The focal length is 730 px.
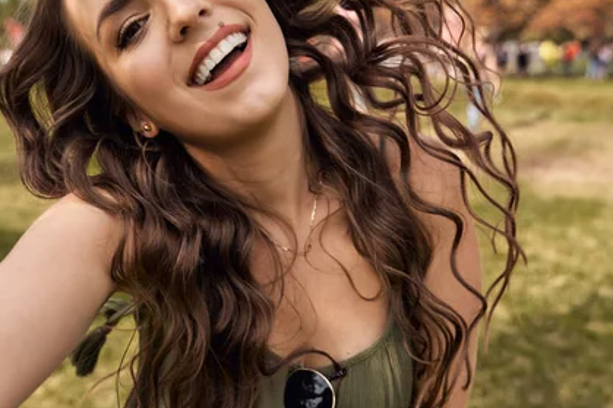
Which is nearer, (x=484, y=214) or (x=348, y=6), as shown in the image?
(x=348, y=6)

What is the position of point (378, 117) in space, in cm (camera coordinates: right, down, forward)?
(21, -25, 212)

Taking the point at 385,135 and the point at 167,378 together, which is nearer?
the point at 167,378

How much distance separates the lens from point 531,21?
32.0 meters

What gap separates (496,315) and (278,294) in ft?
13.3

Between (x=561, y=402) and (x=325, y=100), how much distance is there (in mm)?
2676

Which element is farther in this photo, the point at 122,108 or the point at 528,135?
the point at 528,135

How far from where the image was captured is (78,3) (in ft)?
5.54

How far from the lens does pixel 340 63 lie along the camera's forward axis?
2137mm

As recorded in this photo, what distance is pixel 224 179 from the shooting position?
1.83 metres

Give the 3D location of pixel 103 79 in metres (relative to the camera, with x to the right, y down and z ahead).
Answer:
(-0.51, -0.31, 1.81)

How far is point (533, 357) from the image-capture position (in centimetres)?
485

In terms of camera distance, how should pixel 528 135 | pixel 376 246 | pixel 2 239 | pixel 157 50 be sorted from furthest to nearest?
pixel 528 135, pixel 2 239, pixel 376 246, pixel 157 50

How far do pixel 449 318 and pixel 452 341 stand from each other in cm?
7

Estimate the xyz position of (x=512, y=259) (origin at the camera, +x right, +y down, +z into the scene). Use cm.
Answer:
(59, 16, 212)

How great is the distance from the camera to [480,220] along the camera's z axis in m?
1.97

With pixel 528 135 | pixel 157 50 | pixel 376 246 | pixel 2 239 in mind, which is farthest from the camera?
pixel 528 135

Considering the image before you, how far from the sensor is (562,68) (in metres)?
43.6

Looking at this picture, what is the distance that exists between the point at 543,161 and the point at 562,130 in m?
3.93

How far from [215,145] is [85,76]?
403 millimetres

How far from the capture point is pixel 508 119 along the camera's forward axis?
17.2m

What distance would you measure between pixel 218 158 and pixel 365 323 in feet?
1.80

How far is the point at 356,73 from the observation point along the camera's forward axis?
7.07 feet
